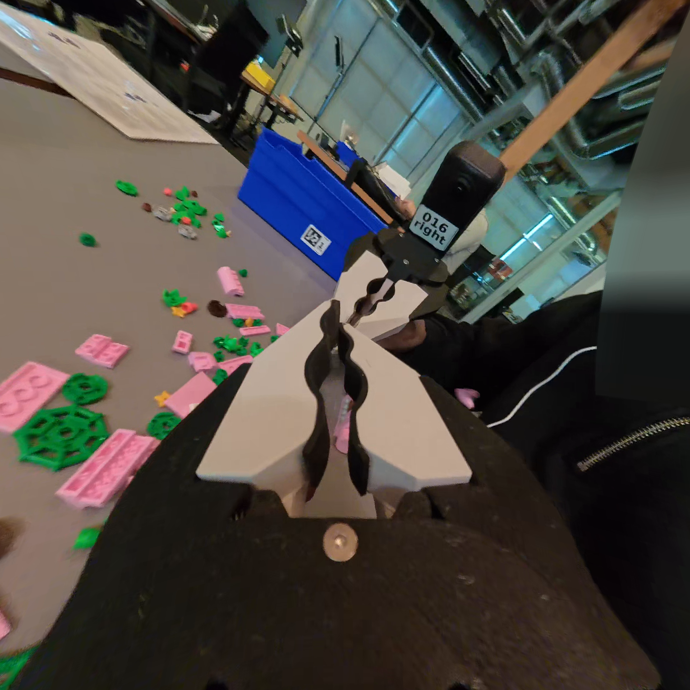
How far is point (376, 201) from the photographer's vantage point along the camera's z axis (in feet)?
5.333

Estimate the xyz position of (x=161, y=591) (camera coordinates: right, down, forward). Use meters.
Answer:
(-0.028, 0.038, 0.044)

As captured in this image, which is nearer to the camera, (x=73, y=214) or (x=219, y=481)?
(x=219, y=481)

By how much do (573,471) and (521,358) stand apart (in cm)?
15.7

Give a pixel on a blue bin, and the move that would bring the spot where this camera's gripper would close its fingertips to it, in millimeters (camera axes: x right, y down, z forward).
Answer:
(298,209), offset (-70, -191, 286)

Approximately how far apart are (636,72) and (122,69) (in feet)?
10.470

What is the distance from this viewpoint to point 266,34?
1.730 metres

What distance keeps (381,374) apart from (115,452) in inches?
4.80

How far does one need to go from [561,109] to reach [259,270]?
3047 millimetres

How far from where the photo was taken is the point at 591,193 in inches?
140.54

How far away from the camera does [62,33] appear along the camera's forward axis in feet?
1.366

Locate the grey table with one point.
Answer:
[75,186]

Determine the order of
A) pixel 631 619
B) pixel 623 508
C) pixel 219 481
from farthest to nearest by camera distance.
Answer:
pixel 623 508 > pixel 631 619 > pixel 219 481

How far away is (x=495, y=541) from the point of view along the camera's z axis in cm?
5.4

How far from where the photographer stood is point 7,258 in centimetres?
15.9

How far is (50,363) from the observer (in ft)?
0.459

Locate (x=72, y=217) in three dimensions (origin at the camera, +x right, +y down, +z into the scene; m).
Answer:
(-0.196, -0.092, 0.208)

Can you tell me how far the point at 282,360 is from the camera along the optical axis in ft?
0.327

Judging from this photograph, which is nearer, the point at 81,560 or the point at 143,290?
the point at 81,560
